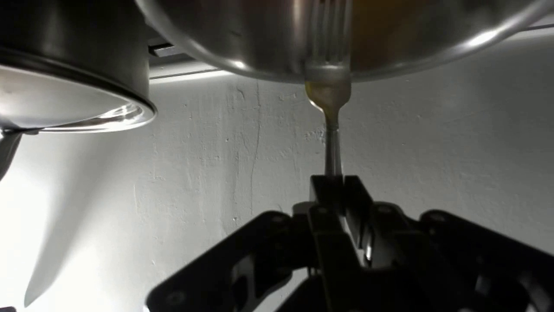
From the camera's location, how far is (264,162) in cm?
42.2

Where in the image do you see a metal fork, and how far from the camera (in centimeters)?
[330,93], 17.5 centimeters

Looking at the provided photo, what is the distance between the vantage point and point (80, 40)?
5.36 inches

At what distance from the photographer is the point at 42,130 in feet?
0.707

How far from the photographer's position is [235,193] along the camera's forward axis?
43.2cm

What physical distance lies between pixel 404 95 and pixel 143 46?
291 mm

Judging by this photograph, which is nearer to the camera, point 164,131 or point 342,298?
point 342,298

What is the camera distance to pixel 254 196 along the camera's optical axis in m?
0.422

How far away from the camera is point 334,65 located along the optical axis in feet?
0.581

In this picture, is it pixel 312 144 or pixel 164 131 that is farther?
pixel 164 131

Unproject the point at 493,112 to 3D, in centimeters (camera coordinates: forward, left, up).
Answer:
(34.0, -22.9, 4.9)

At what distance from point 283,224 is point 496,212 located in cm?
31.4

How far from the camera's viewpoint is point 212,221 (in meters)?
0.440

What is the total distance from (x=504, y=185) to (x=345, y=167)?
0.540 feet

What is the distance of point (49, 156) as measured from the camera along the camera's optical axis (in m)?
0.559

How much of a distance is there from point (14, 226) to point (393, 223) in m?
0.695

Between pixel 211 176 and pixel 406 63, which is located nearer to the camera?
pixel 406 63

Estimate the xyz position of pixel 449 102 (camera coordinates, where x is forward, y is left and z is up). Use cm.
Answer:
(35.5, -19.0, 6.2)
